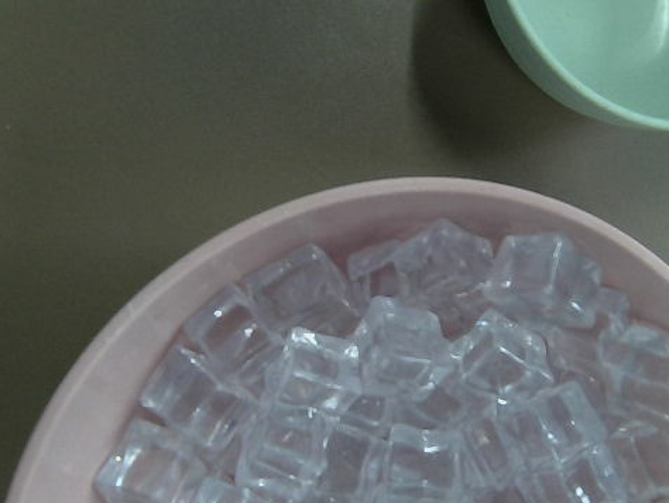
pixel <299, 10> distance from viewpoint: 25cm.
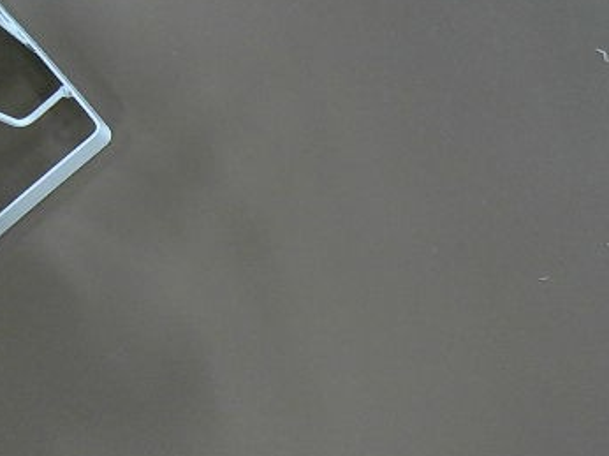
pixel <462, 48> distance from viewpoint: 37cm.
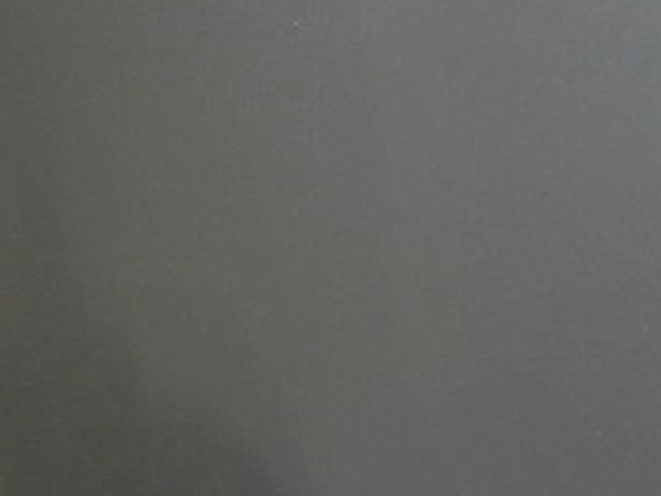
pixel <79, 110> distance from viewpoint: 27cm.
